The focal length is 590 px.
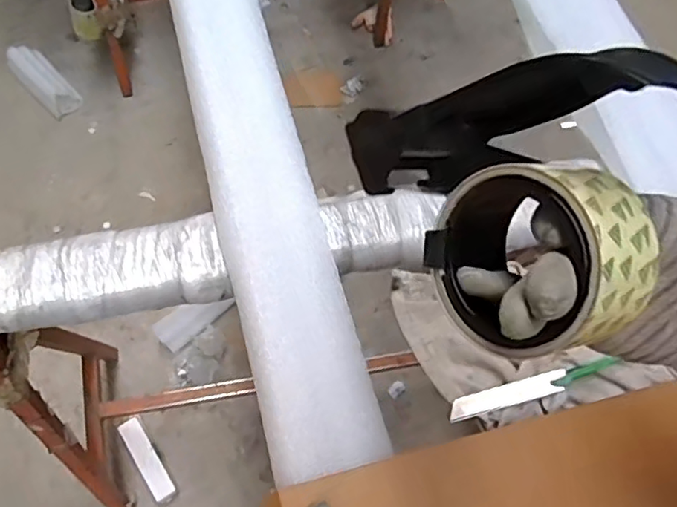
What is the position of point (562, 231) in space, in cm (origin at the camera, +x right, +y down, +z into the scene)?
(8.8, -0.8, 24.1)

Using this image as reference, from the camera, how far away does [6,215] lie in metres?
1.529

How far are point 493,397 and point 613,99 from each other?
0.357 m

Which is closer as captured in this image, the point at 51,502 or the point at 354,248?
the point at 354,248

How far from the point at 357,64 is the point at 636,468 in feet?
5.167

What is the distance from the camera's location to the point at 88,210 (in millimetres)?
1570

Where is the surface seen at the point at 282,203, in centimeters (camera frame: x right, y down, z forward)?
(-5.7, -4.9, 58.3)

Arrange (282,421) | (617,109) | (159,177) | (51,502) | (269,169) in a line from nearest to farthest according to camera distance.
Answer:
(282,421) → (269,169) → (617,109) → (51,502) → (159,177)

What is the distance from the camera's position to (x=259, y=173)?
59.0 centimetres

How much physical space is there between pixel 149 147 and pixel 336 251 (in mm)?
1224

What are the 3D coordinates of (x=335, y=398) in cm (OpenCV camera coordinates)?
(-0.4, 12.6, 50.6)

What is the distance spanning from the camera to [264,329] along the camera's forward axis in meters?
0.512

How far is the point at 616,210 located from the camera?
0.244 metres

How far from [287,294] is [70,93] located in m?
1.447

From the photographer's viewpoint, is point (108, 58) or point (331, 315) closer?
point (331, 315)

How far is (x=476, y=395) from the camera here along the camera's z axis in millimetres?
529

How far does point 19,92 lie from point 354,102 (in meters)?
1.018

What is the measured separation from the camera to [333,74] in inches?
72.27

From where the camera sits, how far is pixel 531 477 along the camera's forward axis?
490 millimetres

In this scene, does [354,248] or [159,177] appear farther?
[159,177]

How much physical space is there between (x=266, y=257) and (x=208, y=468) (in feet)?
3.144

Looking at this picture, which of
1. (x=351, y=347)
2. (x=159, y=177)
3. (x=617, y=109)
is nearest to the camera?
(x=351, y=347)

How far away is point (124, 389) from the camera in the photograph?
4.529ft
